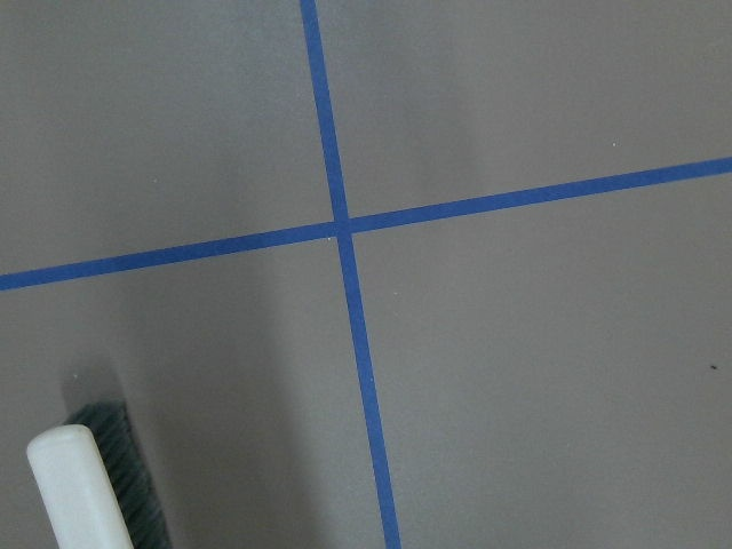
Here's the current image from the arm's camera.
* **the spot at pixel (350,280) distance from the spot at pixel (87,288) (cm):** 17.3
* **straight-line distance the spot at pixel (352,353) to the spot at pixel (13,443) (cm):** 23.4
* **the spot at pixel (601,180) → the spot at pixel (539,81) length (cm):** 7.7
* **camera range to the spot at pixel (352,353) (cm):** 35.4
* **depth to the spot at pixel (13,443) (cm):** 35.1
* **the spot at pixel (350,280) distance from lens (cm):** 35.2
